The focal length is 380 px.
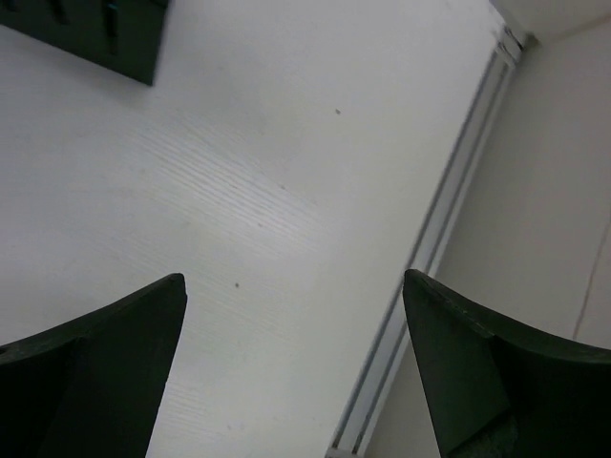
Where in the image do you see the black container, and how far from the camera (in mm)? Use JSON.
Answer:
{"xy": [96, 29], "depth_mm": 247}

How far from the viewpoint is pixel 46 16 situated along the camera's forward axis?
246 millimetres

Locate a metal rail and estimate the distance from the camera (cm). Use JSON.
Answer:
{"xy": [432, 231], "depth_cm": 48.0}

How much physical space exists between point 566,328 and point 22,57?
51.4 centimetres

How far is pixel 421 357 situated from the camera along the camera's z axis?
12.6 centimetres

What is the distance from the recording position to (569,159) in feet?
1.428

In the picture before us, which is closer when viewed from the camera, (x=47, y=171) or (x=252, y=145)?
(x=47, y=171)

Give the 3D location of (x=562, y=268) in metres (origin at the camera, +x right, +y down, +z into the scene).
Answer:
(0.259, 0.038, 0.379)

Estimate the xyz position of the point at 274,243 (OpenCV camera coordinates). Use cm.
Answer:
(-3.3, 1.2, 37.3)

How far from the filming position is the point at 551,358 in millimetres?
63

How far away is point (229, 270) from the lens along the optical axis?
0.353 meters

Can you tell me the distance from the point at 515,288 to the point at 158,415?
14.96 inches

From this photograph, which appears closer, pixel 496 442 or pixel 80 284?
pixel 496 442

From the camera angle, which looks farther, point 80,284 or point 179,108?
point 179,108

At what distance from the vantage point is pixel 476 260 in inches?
18.48

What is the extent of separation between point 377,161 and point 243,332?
0.773 ft

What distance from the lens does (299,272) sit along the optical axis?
0.385m

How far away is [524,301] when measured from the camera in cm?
39.5

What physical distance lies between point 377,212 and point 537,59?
0.384 meters
